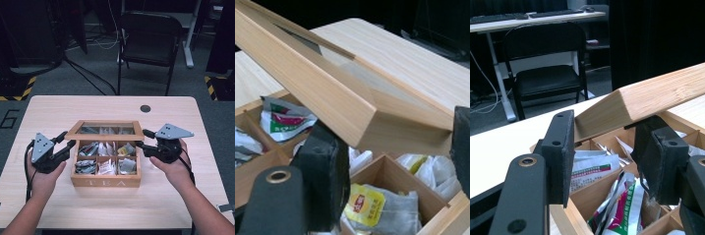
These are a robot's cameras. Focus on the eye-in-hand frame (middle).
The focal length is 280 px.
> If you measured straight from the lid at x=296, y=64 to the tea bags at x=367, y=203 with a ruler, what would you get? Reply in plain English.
Around 17 cm, point to point.
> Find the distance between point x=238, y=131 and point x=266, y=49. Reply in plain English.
The distance is about 21 cm.
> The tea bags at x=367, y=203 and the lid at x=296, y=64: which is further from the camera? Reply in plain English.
The tea bags, I'd say.
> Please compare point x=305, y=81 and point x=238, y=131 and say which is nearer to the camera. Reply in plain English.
Point x=305, y=81 is in front.
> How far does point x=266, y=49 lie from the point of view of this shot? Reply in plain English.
10 cm from the camera.
